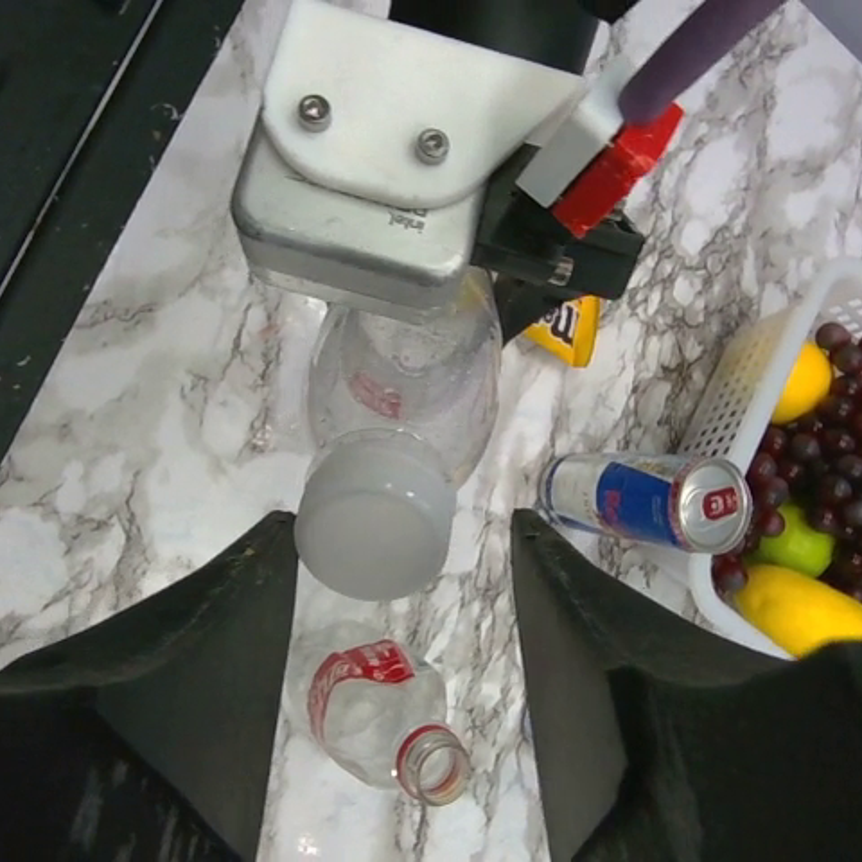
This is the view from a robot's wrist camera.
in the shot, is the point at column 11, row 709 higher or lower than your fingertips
The point at column 11, row 709 is lower in the shot.
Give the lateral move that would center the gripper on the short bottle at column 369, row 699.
Approximately 2.2 cm to the left.
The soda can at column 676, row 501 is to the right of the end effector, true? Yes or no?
Yes.
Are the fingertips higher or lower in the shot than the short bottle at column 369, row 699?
The fingertips are higher in the shot.
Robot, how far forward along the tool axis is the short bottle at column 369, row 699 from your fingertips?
Looks like 3.3 cm.
